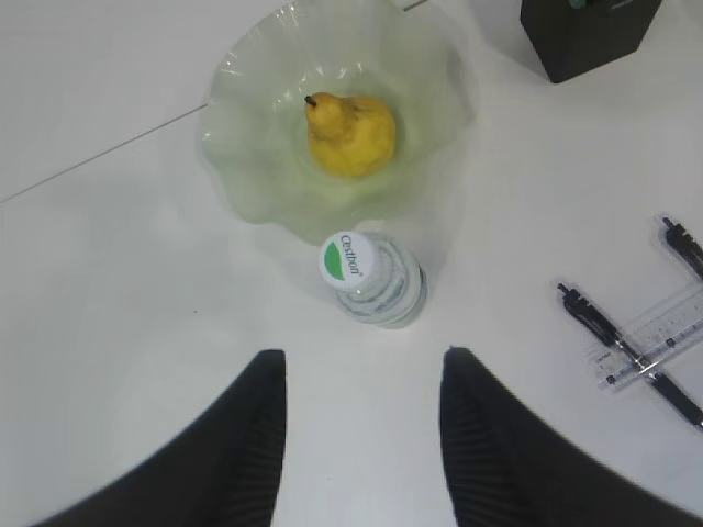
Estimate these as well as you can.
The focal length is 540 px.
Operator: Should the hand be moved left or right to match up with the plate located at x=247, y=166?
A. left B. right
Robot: A
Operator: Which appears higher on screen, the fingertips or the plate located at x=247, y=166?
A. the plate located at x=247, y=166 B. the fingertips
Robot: A
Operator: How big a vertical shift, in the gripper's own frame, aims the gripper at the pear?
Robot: up 0.5 cm
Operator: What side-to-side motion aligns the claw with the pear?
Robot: left 0.5 cm
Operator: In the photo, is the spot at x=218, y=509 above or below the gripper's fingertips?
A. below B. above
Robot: A
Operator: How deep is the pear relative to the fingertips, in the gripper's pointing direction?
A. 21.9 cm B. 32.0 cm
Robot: B
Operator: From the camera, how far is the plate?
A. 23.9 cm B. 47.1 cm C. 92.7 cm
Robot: B
